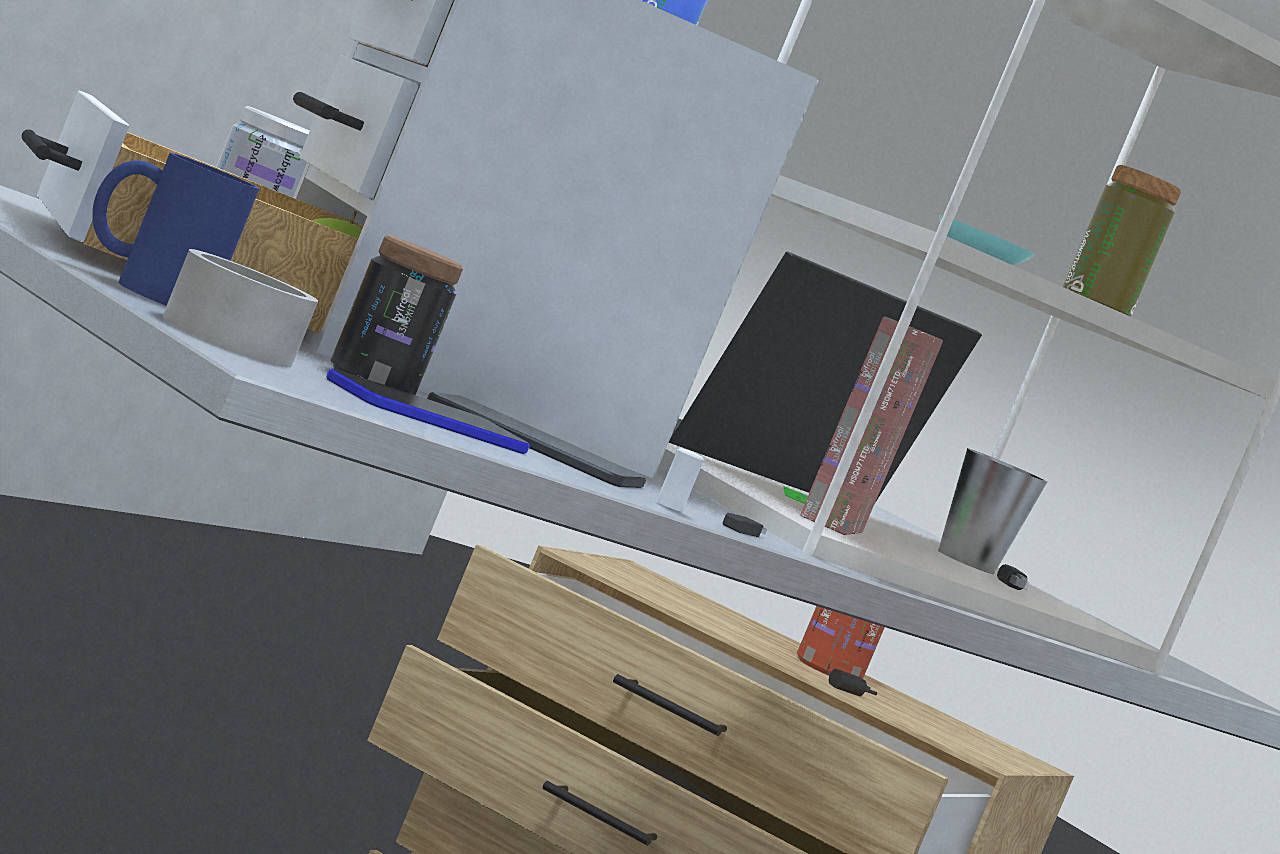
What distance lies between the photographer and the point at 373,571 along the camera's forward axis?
6949 mm

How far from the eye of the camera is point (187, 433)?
645.5cm

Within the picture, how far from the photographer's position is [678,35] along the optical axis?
6.922 feet

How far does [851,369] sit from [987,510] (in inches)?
8.82

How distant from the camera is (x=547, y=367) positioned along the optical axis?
2.13 metres

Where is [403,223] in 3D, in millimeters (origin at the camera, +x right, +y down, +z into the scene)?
(-174, -150, 2076)

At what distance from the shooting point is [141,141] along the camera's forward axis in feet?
7.41

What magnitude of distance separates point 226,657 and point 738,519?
3.42 metres

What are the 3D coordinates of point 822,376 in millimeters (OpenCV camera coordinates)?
(161, -45, 2490)

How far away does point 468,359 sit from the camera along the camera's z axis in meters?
2.11

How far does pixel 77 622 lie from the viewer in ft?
16.76

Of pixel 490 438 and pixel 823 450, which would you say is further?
pixel 823 450

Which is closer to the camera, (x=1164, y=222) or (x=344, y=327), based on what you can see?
(x=344, y=327)

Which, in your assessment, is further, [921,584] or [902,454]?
[902,454]

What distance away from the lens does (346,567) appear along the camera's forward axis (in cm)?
684.7

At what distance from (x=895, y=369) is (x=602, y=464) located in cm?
26.8

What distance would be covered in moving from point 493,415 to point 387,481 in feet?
17.12
